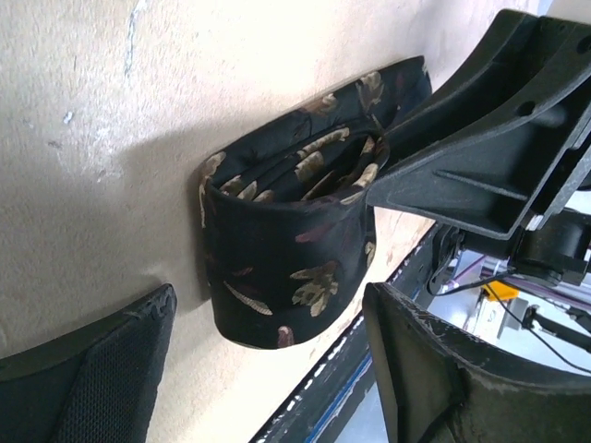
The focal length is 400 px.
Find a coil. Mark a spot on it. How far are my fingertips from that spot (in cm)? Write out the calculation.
Where the fingertips would meet: at (276, 292), depth ≈ 14.8 cm
Coil: at (288, 249), depth ≈ 14.0 cm
Forward = object depth - fingertip depth = 14.0 - 14.8 = -0.8 cm
Right of the fingertips ≈ 0.5 cm
Down from the fingertips ≈ -1.6 cm
Distance = √(forward² + right² + down²) = √((-0.8)² + 0.5² + (-1.6)²) = 1.9 cm
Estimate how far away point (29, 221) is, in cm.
10.5
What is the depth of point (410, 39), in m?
0.26
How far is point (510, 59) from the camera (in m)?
0.21
